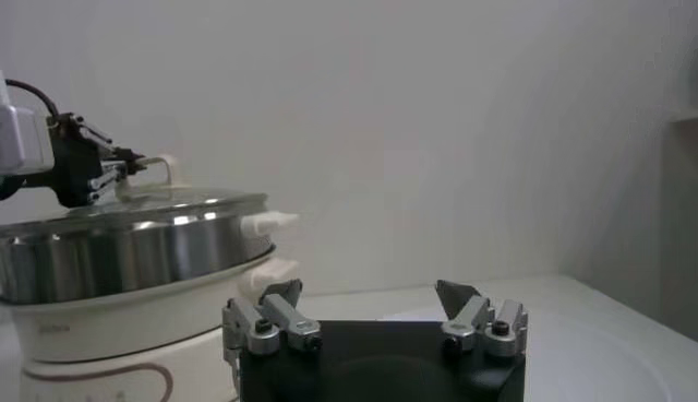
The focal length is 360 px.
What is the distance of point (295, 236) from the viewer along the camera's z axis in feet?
2.455

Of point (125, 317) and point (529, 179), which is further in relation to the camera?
point (529, 179)

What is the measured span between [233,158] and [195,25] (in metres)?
0.279

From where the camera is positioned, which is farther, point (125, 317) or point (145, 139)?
point (145, 139)

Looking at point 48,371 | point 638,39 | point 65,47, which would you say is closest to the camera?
point 48,371

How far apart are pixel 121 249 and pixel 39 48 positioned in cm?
72.8

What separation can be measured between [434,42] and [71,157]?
2.007 ft

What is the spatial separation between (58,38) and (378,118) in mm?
699

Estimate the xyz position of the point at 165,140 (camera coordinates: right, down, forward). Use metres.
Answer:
(-0.399, -0.132, 0.754)

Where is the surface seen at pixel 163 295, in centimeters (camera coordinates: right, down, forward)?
(-18.4, 9.0, 34.3)

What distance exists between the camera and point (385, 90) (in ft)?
2.316

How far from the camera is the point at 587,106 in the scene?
0.679 m

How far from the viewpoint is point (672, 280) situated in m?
0.700

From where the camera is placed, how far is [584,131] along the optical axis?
2.246 feet

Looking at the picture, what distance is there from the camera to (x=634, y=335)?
444mm

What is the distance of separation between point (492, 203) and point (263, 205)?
46.7cm

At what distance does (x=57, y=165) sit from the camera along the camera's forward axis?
1.116ft

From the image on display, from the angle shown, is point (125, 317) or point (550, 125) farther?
point (550, 125)

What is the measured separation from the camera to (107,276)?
0.320 m

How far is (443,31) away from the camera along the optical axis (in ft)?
2.241

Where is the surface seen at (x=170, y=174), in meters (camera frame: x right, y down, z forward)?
(-0.225, -0.035, 0.439)

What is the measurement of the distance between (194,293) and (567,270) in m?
0.690

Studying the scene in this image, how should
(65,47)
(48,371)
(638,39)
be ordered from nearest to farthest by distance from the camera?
(48,371)
(638,39)
(65,47)
